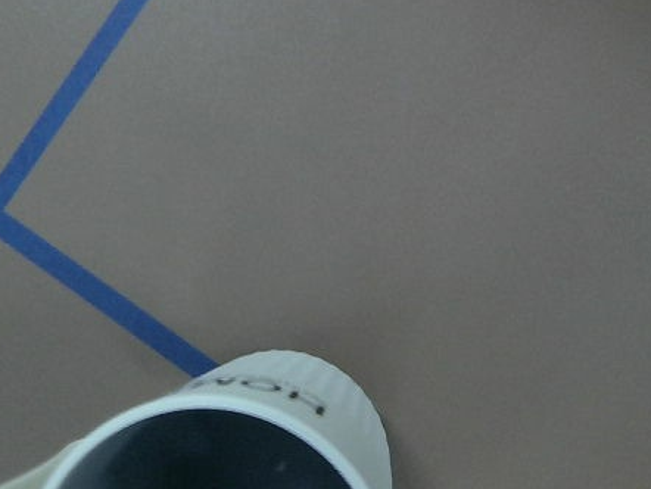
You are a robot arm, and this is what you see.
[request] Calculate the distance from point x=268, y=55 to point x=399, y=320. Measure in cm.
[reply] About 11.7cm.
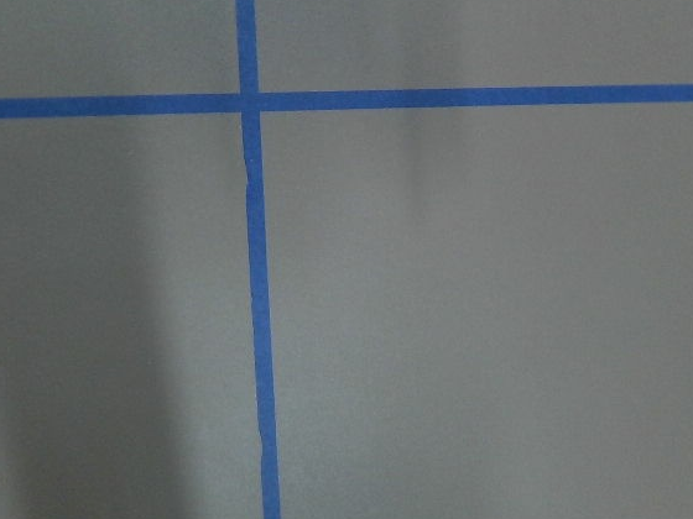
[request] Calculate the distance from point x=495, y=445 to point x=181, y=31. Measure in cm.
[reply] About 29.7cm.
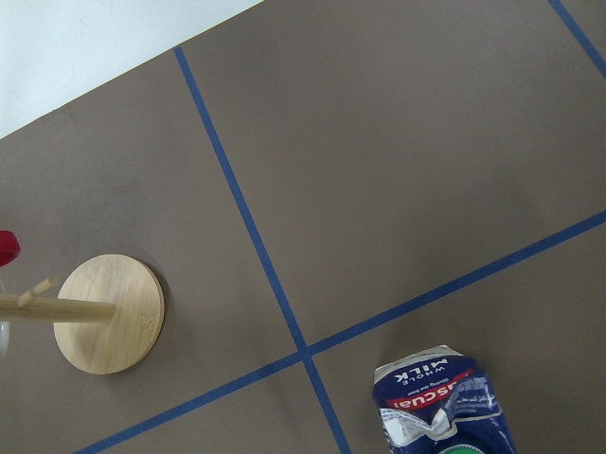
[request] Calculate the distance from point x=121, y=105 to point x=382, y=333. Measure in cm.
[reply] About 41.0cm.
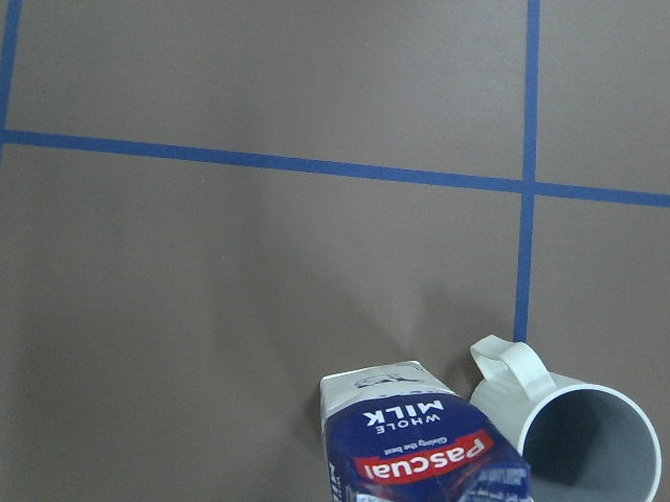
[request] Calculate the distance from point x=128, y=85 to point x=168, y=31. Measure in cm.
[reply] About 5.1cm.
